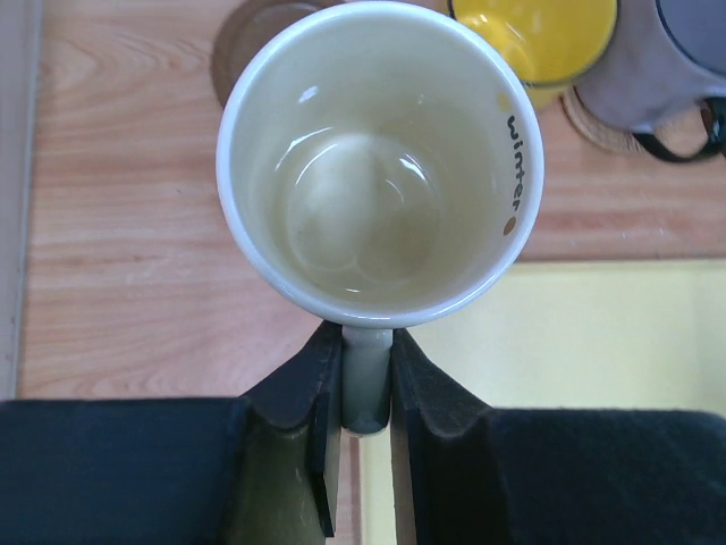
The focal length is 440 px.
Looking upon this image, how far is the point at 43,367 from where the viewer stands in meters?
0.28

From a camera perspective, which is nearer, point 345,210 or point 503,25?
point 345,210

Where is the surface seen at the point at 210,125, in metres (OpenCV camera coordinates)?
(-0.104, -0.099, 0.288)

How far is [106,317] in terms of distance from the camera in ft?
0.92

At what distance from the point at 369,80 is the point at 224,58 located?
0.20 meters

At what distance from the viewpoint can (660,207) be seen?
0.32 meters

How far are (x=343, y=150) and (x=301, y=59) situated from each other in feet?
0.13

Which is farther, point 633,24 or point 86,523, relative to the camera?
point 633,24

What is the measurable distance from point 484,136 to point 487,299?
7.63 inches

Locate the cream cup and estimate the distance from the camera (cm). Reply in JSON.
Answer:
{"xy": [380, 159], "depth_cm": 14.8}

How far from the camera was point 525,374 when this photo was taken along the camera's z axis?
0.30 m

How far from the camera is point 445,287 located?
0.12 meters

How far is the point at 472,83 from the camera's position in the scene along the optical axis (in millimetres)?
116

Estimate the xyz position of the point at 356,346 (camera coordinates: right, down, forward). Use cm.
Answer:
(-0.4, 1.9, 12.0)

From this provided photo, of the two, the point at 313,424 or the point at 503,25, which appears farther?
the point at 503,25

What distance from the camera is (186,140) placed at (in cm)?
28.6

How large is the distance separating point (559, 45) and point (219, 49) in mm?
211

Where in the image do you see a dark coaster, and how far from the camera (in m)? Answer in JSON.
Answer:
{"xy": [244, 34], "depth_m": 0.282}

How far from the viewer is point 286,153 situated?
0.441ft
